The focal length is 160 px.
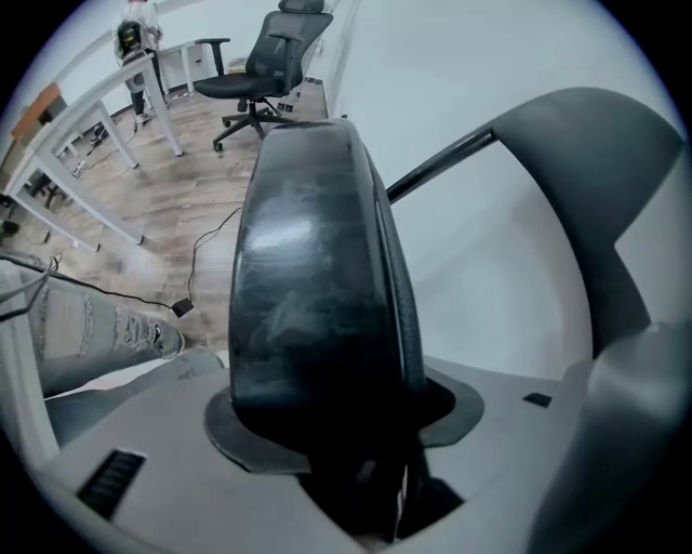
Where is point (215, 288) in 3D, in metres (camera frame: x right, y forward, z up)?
(-0.621, 0.654, -0.060)

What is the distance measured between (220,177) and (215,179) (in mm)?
29

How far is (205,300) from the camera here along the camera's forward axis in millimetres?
627

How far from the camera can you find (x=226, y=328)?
0.626m

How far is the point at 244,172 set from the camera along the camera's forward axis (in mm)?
835

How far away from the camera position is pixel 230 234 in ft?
2.404

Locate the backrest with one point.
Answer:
(606,183)

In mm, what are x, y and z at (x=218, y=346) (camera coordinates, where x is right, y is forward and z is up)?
(-575, 592, -321)

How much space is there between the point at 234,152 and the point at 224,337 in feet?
3.947

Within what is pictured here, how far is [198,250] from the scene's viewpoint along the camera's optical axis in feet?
2.180

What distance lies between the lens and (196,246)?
26.20 inches

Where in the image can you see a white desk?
[97, 109]

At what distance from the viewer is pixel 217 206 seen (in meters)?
0.742

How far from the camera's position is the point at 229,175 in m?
0.803

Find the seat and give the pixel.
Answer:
(307,291)
